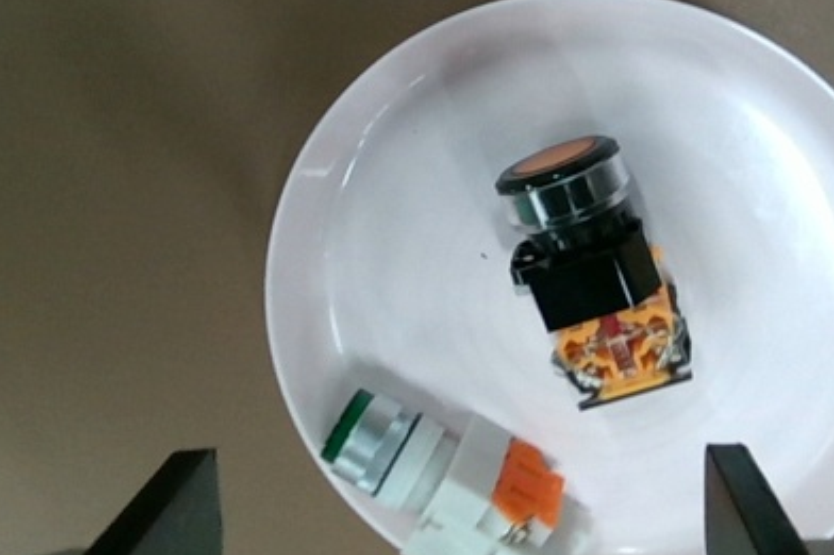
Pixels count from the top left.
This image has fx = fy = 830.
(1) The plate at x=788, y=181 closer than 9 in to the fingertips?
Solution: Yes.
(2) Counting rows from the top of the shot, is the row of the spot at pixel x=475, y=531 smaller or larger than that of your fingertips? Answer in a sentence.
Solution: The row number is larger for the spot at pixel x=475, y=531.
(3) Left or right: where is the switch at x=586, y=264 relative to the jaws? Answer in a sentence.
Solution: To center on the switch at x=586, y=264, the arm must translate right.
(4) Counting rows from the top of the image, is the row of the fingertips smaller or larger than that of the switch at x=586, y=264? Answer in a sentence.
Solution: The row number is larger for the fingertips.
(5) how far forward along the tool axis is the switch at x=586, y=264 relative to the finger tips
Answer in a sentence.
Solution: The approach-axis offset between the TCP and the switch at x=586, y=264 is 50 mm.
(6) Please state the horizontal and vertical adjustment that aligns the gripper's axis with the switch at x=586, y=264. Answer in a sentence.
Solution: Aligning the claw with the switch at x=586, y=264 in the end effector's frame takes 29 mm to the right and 28 mm up.
